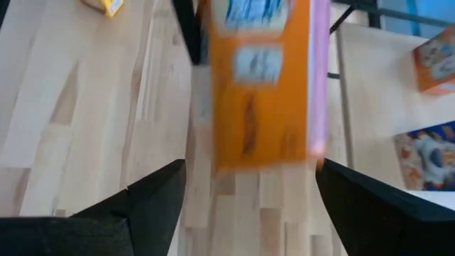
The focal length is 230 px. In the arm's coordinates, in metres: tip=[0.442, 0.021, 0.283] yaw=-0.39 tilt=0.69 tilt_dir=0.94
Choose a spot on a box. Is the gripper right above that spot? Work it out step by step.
Box: at (259, 84)
Going straight down, the gripper lands at: (254, 167)
Error right in the picture ≈ -0.012 m (as if seen from straight overhead; perspective puts the point's pixel right of the landing spot)
Error up in the picture ≈ 0.018 m
Picture right, in the arm's axes = (cos(yaw), sin(yaw)) = (cos(-0.39), sin(-0.39)) = (0.925, -0.380)
Picture up, in the arm's axes = (-sin(yaw), cos(yaw)) = (0.380, 0.925)
Move = error right × picture right + error up × picture up = -0.012 × (0.925, -0.380) + 0.018 × (0.380, 0.925) = (-0.004, 0.021) m
Target = tip + move = (0.442, 0.021) + (-0.004, 0.021) = (0.438, 0.042) m
Distance to move = √((-0.004)² + 0.021²) = 0.021 m
Lined up (within 0.02 m)? 0.021 ≥ 0.02, so no
